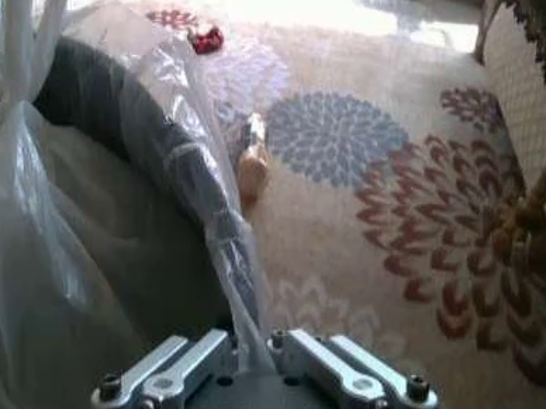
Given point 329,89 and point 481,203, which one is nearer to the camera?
point 481,203

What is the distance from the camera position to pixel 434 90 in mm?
1350

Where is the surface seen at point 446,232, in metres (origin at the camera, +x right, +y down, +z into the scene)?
(0.327, 0.039, 0.913)

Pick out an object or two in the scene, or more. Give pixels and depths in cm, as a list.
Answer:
- white knotted bag (23, 180): 16.1 cm

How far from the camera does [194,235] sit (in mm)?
189

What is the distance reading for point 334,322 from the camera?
0.73 m

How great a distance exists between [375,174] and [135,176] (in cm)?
87.7

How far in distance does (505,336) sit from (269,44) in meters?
1.00

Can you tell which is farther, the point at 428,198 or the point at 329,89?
the point at 329,89

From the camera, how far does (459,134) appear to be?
3.884ft

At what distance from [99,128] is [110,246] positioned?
48mm

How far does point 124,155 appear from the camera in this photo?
0.20 meters

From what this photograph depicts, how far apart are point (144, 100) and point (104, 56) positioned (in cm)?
2.7

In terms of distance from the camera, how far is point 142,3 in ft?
5.54

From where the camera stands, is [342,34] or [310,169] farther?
[342,34]

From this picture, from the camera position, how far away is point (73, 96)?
0.20 meters

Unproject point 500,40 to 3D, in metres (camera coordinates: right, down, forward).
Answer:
(0.561, -0.308, 1.187)

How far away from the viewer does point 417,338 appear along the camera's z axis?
28.67 inches
